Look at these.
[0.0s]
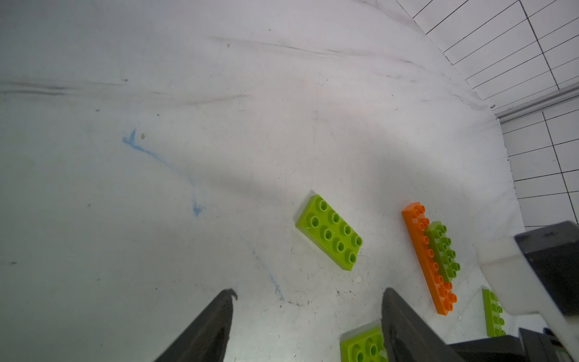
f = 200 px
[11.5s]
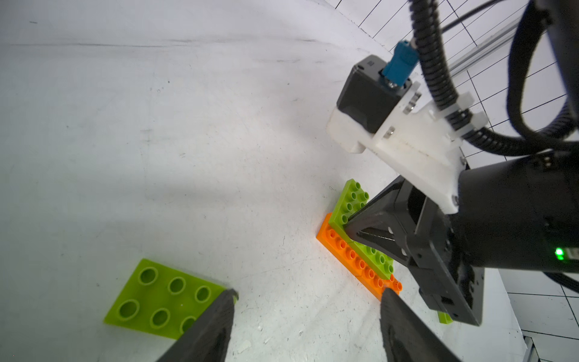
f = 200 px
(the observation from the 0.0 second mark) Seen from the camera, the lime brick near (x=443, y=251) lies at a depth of 25.2 centimetres.
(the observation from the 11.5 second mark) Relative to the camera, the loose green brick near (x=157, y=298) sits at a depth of 11.5 centimetres.
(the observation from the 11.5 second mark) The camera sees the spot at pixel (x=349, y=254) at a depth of 20.6 centimetres.
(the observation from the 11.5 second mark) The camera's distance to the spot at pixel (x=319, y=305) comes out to 18.6 centimetres.
